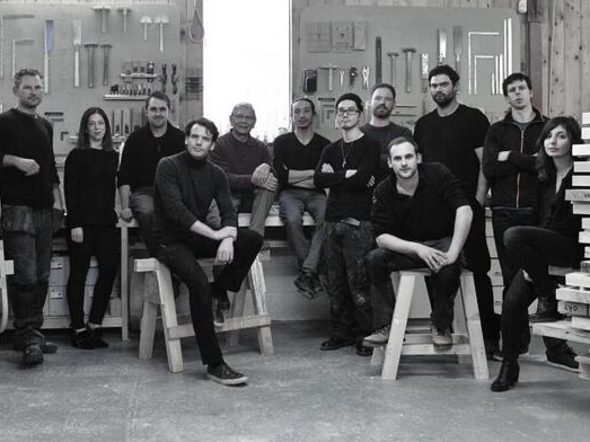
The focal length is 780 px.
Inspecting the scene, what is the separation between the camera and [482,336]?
12.0 ft

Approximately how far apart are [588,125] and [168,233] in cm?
190

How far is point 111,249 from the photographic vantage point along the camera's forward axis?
14.4ft

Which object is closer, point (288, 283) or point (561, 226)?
point (561, 226)

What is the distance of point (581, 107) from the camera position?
20.2 ft

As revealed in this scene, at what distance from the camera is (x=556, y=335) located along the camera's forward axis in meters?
3.03

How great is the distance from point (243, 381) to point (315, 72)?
2974 millimetres

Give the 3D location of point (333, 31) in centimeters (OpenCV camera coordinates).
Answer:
(28, -141, 580)

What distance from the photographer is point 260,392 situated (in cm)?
328

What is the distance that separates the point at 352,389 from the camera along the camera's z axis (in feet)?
11.0

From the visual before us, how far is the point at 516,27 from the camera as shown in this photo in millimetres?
6032

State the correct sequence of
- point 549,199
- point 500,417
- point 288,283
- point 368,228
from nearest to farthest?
point 500,417, point 549,199, point 368,228, point 288,283

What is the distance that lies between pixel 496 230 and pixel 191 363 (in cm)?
168

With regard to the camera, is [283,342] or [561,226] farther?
[283,342]

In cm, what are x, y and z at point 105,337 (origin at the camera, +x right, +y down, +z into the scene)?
(-115, 71, 467)

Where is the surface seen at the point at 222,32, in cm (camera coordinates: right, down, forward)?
(-55, -142, 586)

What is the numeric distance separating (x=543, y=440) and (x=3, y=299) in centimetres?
247

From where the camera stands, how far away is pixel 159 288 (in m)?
3.73

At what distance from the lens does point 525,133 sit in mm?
3988

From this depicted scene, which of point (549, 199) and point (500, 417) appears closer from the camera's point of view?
point (500, 417)

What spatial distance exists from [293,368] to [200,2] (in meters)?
3.09

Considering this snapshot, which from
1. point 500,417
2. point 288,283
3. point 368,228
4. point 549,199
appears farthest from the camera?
point 288,283

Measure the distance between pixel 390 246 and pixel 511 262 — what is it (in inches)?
21.4
